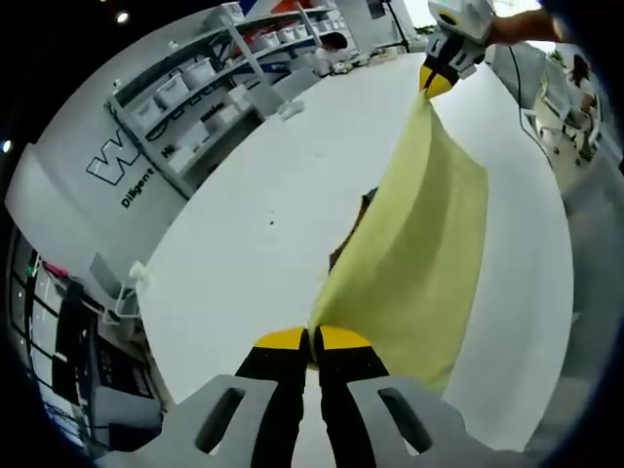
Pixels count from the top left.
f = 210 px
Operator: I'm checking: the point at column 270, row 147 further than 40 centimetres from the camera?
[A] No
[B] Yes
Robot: [B]
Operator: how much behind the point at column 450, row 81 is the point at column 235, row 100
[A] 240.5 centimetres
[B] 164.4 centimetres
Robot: [B]
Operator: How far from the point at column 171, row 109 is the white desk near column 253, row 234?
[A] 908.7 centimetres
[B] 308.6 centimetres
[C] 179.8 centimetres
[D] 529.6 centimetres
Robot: [C]
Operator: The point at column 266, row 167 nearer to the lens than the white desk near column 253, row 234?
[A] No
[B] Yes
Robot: [A]
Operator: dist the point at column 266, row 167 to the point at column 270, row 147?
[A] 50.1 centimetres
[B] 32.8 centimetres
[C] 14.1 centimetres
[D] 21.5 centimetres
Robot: [C]
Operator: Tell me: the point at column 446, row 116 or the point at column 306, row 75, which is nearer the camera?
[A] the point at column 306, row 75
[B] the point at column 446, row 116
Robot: [B]
